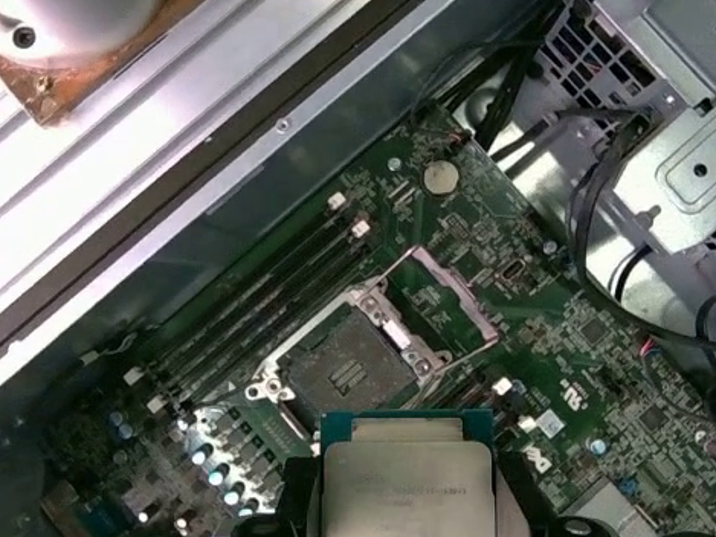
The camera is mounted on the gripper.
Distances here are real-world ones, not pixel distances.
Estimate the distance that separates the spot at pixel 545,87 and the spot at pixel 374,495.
29.4 cm
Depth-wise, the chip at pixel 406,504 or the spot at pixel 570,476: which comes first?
the chip at pixel 406,504
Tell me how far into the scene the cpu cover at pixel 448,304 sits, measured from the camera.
34.5 cm
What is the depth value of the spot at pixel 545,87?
36.6 cm
